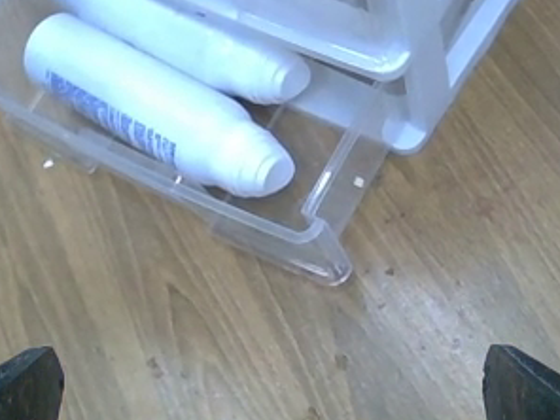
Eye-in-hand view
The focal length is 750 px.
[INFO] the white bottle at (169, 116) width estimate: 4 cm
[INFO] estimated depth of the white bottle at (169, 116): 35 cm
